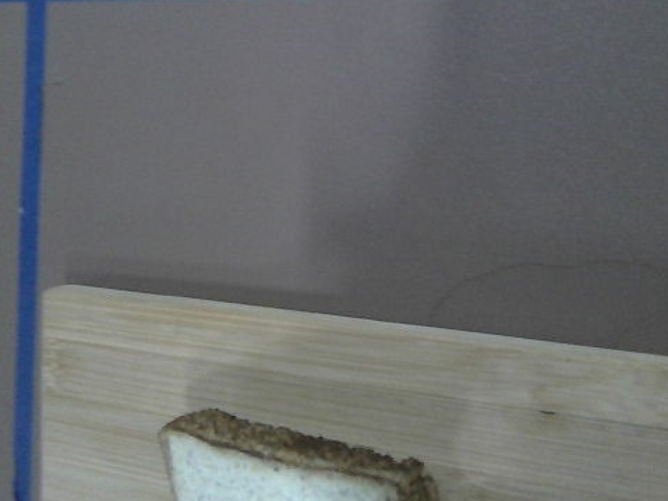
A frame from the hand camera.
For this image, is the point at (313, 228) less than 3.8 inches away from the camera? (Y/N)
N.
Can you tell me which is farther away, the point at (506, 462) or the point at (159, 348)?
The point at (159, 348).
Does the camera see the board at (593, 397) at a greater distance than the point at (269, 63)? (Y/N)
N.
